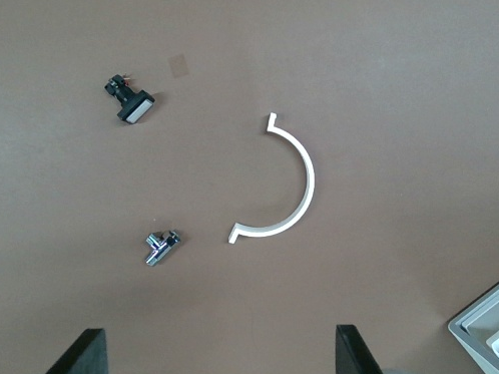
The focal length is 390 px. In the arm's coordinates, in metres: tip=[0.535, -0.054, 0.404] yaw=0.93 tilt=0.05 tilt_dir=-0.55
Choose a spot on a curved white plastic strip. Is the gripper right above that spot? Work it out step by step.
Curved white plastic strip: pixel (277, 229)
Where the gripper would land: (239, 193)
Offset right in the image ≈ 0.053 m
Offset up in the image ≈ -0.049 m
Image right, in the arm's axes = (cos(yaw), sin(yaw)) = (cos(0.93), sin(0.93)) = (0.598, 0.802)
Image up, in the arm's axes = (-sin(yaw), cos(yaw)) = (-0.802, 0.598)
Move = offset right · image right + offset up · image up = 0.053 · (0.598, 0.802) + (-0.049) · (-0.802, 0.598) = (0.071, 0.013) m
New position = tip + move = (0.535, -0.054) + (0.071, 0.013) = (0.606, -0.041) m
Distance to move = √(0.071² + 0.013²) = 0.072 m
Lined up (within 0.02 m)? 0.072 ≥ 0.02, so no
